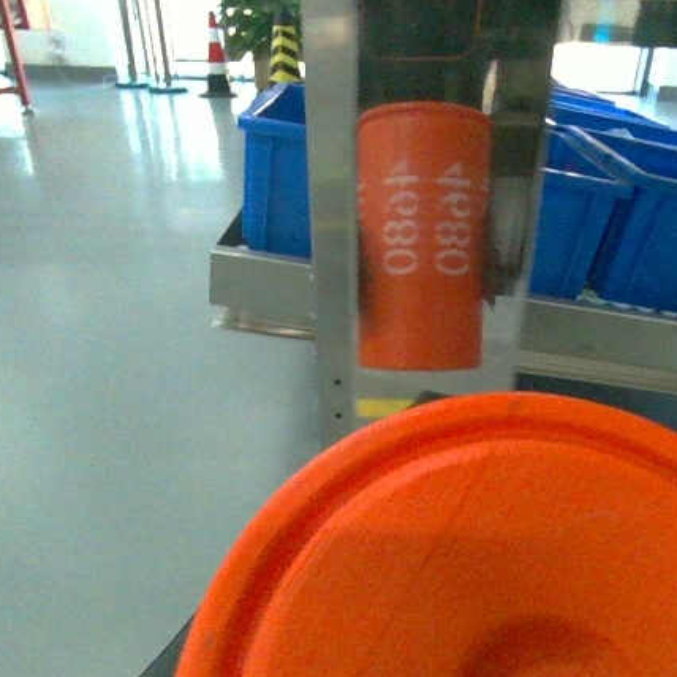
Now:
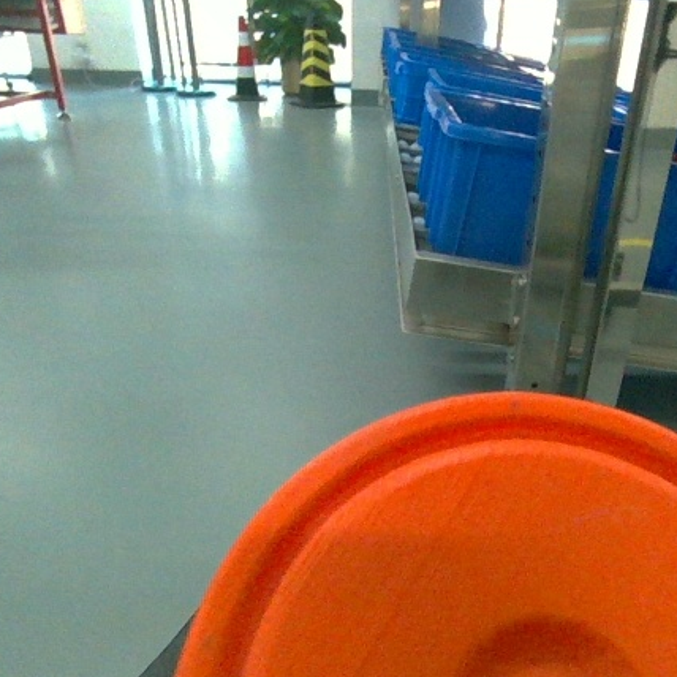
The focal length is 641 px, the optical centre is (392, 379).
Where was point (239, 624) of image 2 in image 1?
on the gripper
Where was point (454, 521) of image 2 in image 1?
moved
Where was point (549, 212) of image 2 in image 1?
[321, 206]
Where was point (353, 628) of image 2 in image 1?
moved
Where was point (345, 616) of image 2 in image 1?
moved
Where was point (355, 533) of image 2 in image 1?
moved
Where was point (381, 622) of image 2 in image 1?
moved
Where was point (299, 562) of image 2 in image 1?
moved
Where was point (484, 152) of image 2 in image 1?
[277, 145]
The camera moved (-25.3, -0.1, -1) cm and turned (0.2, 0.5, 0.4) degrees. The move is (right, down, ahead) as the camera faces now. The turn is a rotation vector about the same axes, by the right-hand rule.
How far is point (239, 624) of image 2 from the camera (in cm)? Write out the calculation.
Match in image 1: it moves with the camera, so can't triangulate
Depth ≈ 7.9 cm
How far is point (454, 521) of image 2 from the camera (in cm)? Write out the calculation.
Match in image 1: it moved, so can't triangulate
Depth ≈ 8.1 cm
